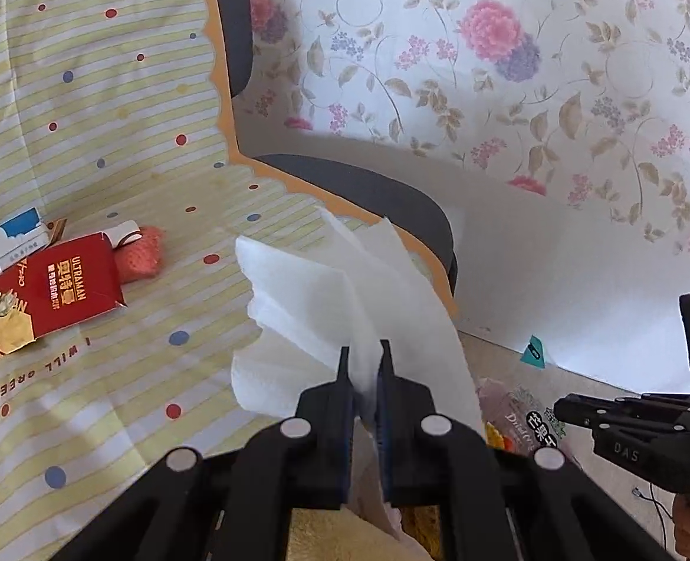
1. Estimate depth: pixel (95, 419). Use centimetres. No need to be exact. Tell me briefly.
Estimated at 18 centimetres.
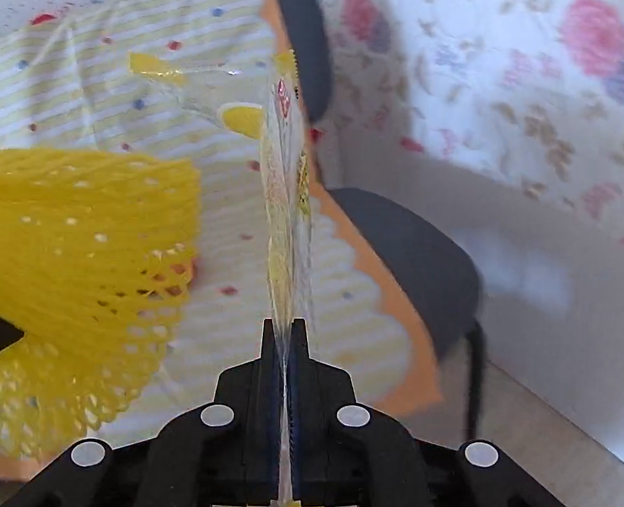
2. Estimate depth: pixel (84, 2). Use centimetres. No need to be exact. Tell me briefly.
Estimated at 56 centimetres.
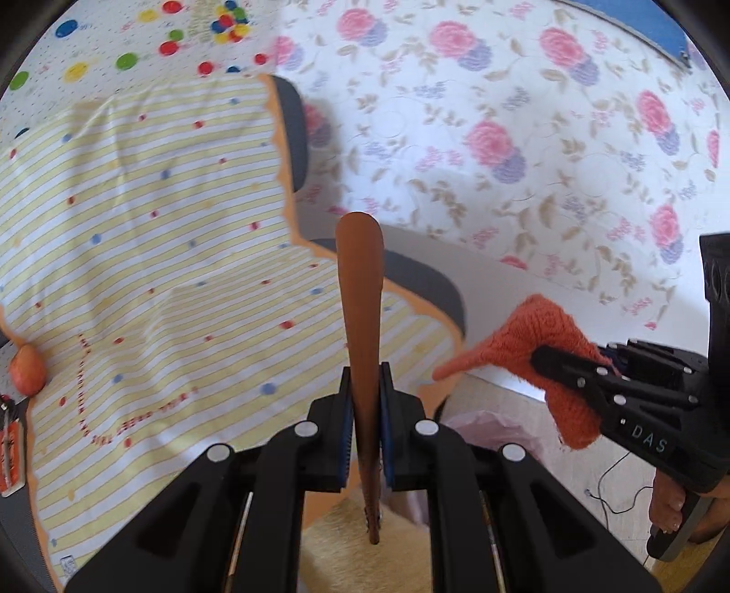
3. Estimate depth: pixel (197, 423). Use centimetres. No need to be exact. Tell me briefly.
Estimated at 20 centimetres.
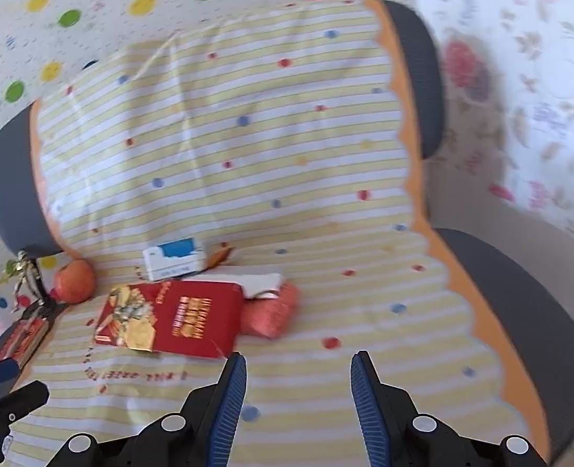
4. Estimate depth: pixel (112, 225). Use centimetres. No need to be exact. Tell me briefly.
Estimated at 44 centimetres.
